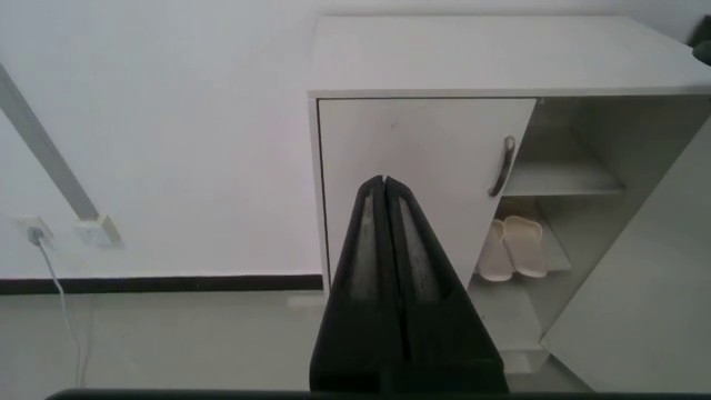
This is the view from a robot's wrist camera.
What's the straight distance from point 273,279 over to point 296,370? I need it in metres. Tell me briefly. The estimated distance from point 296,370 to point 273,279 is 0.245 m.
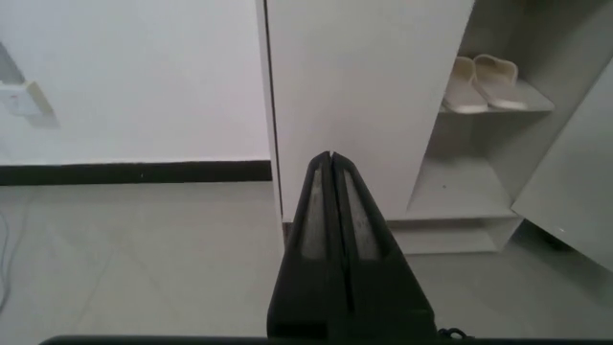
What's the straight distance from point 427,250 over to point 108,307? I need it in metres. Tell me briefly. The estimated distance from point 108,307 to point 427,250 is 0.686 m.
